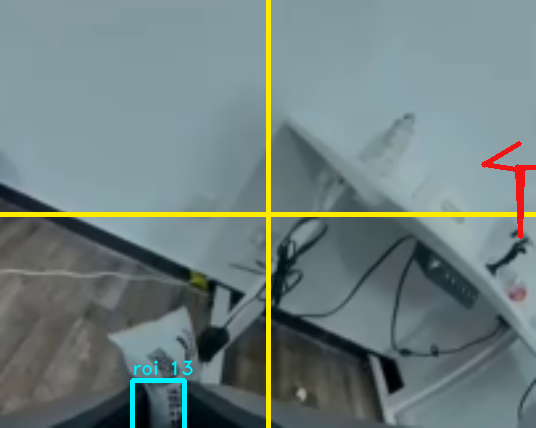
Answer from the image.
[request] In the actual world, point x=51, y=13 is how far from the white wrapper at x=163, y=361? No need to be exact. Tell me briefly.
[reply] roughly 112 cm
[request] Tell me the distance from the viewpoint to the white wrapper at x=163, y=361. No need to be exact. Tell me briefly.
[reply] Estimated at 9 cm.
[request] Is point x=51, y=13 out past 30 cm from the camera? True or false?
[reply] true
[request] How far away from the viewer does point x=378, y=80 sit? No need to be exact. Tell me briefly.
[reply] Roughly 86 cm from the viewpoint.
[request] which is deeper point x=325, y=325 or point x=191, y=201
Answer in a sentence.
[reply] Point x=325, y=325 is deeper.
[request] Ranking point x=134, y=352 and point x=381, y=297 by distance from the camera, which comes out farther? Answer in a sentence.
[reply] Point x=381, y=297 sits farther back.
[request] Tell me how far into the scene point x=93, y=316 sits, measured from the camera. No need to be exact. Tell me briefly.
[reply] Somewhere near 75 cm.
